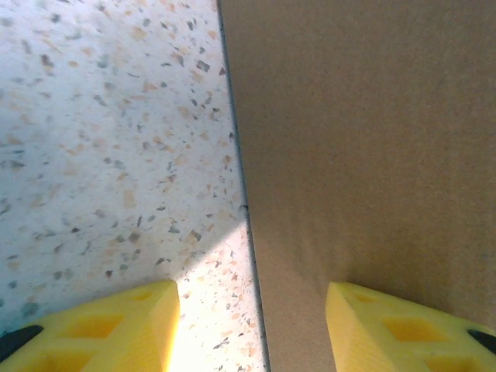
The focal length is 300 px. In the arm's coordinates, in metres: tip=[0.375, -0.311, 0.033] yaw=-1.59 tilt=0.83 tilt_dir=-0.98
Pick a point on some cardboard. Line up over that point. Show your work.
Cardboard: at (366, 98)
Spot straight below the gripper: (215, 279)
Error right in the picture ≈ 0.014 m
Error up in the picture ≈ 0.057 m
Picture right, in the arm's axes = (cos(yaw), sin(yaw)) = (cos(-1.59), sin(-1.59)) = (-0.019, -1.000)
Picture up, in the arm's axes = (-sin(yaw), cos(yaw)) = (1.000, -0.019)
Move = error right · picture right + error up · picture up = 0.014 · (-0.019, -1.000) + 0.057 · (1.000, -0.019) = (0.057, -0.015) m
Target = tip + move = (0.375, -0.311) + (0.057, -0.015) = (0.432, -0.326) m
Length of the move = √(0.057² + (-0.015)²) = 0.059 m
Lined up to begin with (within 0.02 m)? 0.059 ≥ 0.02, so no
